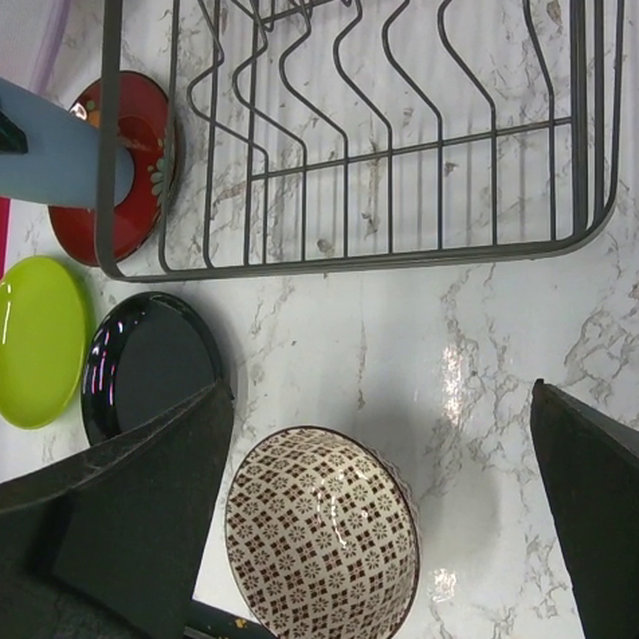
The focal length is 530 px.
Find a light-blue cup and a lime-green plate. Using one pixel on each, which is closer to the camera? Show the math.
Light-blue cup: pixel (57, 173), depth: about 36.2 cm
Lime-green plate: pixel (35, 325), depth: about 47.1 cm
Comparison: 36.2 < 47.1
Answer: light-blue cup
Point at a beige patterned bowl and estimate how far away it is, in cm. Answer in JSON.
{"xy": [322, 540], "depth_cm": 24.8}
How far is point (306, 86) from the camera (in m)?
0.360
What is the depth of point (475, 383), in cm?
29.5
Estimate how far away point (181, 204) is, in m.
0.405
